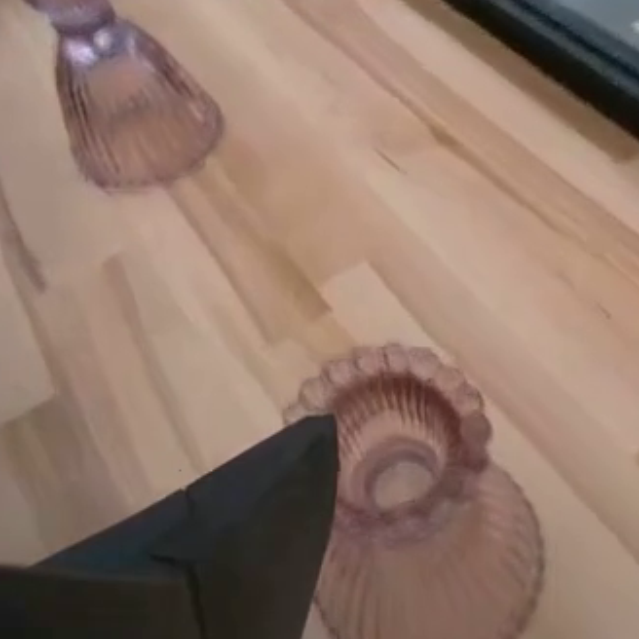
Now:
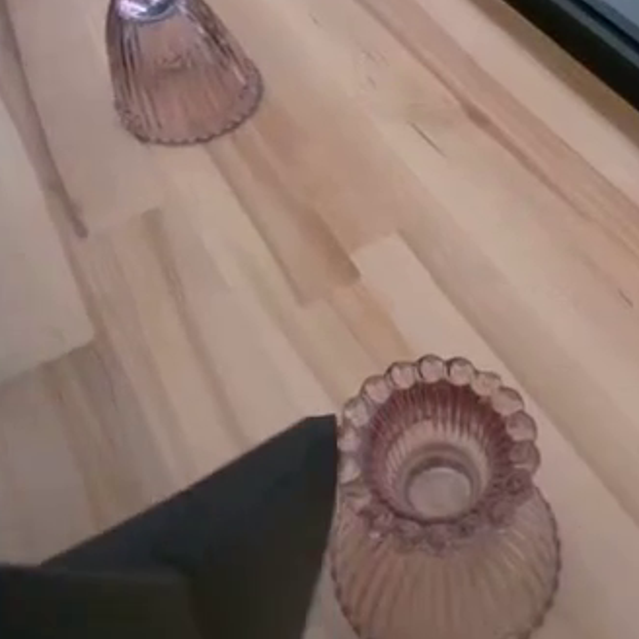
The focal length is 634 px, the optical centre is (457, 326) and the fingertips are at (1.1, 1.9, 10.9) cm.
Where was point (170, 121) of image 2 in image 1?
[128, 164]
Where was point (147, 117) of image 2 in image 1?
[104, 162]
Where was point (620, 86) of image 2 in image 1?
[587, 95]
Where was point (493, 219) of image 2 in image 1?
[465, 240]
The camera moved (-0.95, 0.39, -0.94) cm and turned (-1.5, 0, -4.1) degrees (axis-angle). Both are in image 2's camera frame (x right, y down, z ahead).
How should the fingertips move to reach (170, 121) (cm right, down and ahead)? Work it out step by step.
Same point in image 1: (128, 164)
Lens distortion: small
With the camera's turn undone = (128, 164) rotated by (1.5, 0, 4.1) degrees = (139, 123)
Disparity in x = 139 − 170 = -31 px
Pixels from centre = 139 − 457 = -318 px
Depth = (focal length × move right − pixels from centre × move ahead) ÷ disparity = (634 × (-0.95) − (-318) × (-0.94)) ÷ (-31) = (-602.3 − 298.92) ÷ (-31) = -901.22 ÷ (-31) = 29.1 cm
Right of the camera ≈ -13.3 cm
Down from the camera ≈ -9.5 cm
From the fingertips = (right, down, depth) − fingertips = (-13.3, -9.5, 29.1) − (1.1, 1.9, 10.9) = (-14.4, -11.4, 18.2) cm
Between the fingers? no
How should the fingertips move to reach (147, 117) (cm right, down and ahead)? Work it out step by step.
Same point in image 1: (104, 162)
Lens distortion: small
With the camera's turn undone = (104, 162) rotated by (1.5, 0, 4.1) degrees = (115, 119)
Disparity in x = 115 − 147 = -32 px
Pixels from centre = 115 − 457 = -342 px
Depth = (focal length × move right − pixels from centre × move ahead) ÷ disparity = (634 × (-0.95) − (-342) × (-0.94)) ÷ (-32) = (-602.3 − 321.48) ÷ (-32) = -923.78 ÷ (-32) = 28.9 cm
Right of the camera ≈ -14.2 cm
Down from the camera ≈ -9.6 cm
From the fingertips = (right, down, depth) − fingertips = (-14.2, -9.6, 28.9) − (1.1, 1.9, 10.9) = (-15.3, -11.5, 18.0) cm
Between the fingers? no
